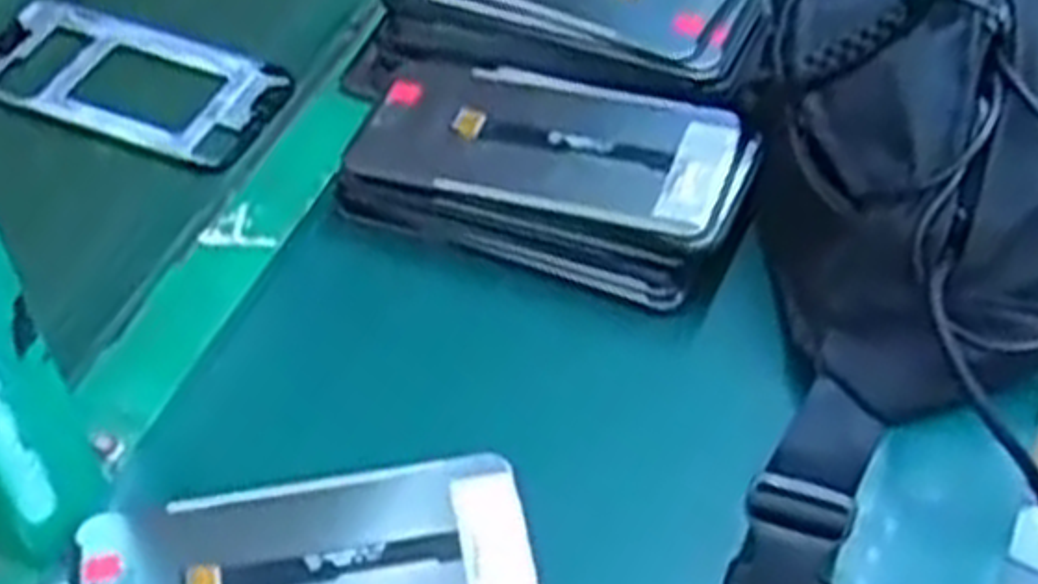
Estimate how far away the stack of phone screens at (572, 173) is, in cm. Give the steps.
Edge pixels: (371, 110), (744, 228)
True size ≈ 16.4 cm
Size in pixels = √((744 − 371)² + (228 − 110)²) = 391 px
Focal length ≈ 1450 px
Depth = focal length × true size ÷ size in pixels = 1450 × 16.4 ÷ 391 = 60.8 cm
